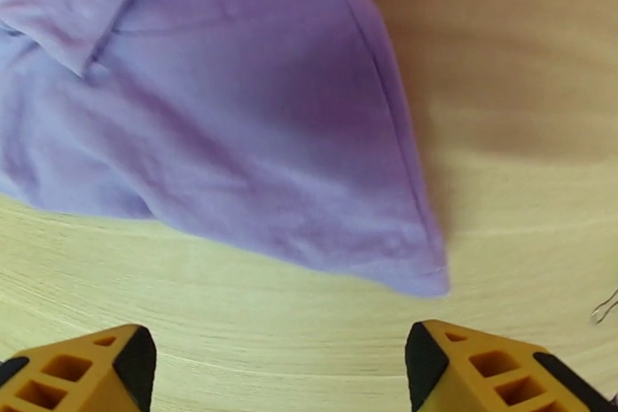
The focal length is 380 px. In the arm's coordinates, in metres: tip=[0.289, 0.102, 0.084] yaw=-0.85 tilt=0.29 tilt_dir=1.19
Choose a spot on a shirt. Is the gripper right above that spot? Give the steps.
Shirt: at (168, 51)
Where the gripper would land: (304, 237)
Offset right in the picture ≈ -0.057 m
Offset up in the picture ≈ 0.081 m
Picture right, in the arm's axes = (cos(yaw), sin(yaw)) = (cos(-0.85), sin(-0.85)) = (0.660, -0.751)
Picture up, in the arm's axes = (-sin(yaw), cos(yaw)) = (0.751, 0.660)
Move = offset right · picture right + offset up · picture up = -0.057 · (0.660, -0.751) + 0.081 · (0.751, 0.660) = (0.023, 0.096) m
New position = tip + move = (0.289, 0.102) + (0.023, 0.096) = (0.312, 0.198) m
Distance to move = √(0.023² + 0.096²) = 0.099 m
Lined up (within 0.02 m)? 0.099 ≥ 0.02, so no
